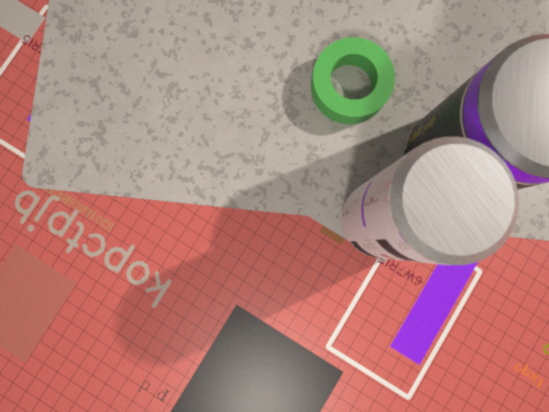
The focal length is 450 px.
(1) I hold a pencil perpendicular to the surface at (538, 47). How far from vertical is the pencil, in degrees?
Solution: about 0°
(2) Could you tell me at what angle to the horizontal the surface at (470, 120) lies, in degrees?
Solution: about 90°
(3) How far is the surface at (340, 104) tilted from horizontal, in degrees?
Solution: about 0°
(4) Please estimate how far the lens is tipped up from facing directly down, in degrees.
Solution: about 5°
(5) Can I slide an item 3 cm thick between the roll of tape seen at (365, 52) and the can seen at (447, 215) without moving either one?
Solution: yes
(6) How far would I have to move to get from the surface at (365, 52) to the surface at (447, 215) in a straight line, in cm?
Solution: about 17 cm
